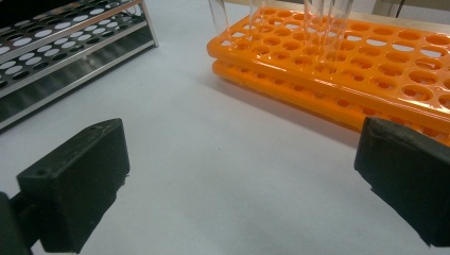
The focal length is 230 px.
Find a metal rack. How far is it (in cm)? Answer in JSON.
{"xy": [62, 47], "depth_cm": 29.7}
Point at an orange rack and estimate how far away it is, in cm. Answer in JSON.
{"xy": [386, 82], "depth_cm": 18.3}
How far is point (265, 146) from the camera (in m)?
0.21
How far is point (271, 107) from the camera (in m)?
0.25
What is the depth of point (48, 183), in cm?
5.2
